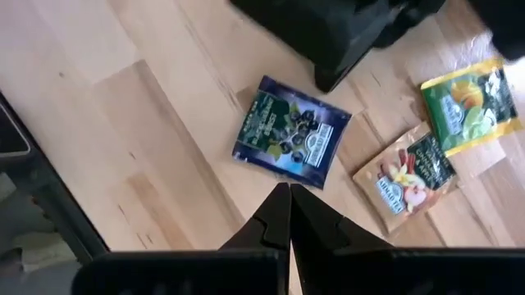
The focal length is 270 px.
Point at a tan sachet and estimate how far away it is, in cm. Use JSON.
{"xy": [407, 177], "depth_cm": 21.4}
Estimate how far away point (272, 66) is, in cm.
20.3
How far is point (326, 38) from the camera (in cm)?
9.5
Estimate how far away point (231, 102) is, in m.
0.199
